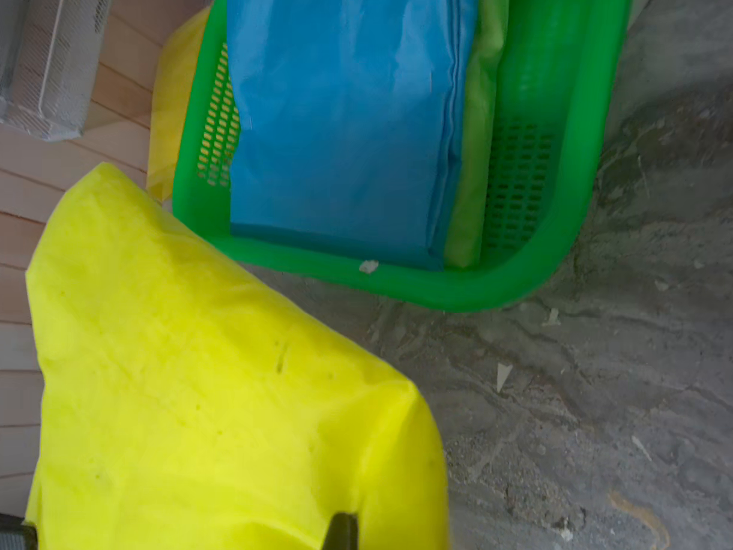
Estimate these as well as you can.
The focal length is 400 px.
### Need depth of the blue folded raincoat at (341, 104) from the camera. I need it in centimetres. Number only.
29.7

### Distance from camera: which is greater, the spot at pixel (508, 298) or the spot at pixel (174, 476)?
spot at pixel (508, 298)

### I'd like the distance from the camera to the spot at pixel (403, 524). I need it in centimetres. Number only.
7.2

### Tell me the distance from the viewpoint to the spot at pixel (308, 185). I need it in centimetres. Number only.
31.6

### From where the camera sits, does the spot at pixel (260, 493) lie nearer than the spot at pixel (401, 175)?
Yes.

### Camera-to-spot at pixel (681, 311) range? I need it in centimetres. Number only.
22.3

